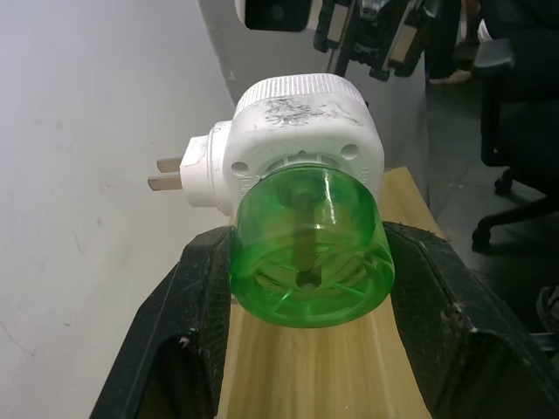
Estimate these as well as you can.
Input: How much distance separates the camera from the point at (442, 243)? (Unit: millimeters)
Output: Roughly 78 millimeters.
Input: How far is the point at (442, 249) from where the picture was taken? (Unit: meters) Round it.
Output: It's roughly 0.08 meters from the lens.
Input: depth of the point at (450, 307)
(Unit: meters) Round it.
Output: 0.06 meters.
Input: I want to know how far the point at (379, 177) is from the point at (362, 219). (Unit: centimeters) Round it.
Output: Just about 3 centimeters.
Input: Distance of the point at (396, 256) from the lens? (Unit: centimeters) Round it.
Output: The point at (396, 256) sits about 9 centimeters away.
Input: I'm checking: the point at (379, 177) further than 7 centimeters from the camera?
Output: yep
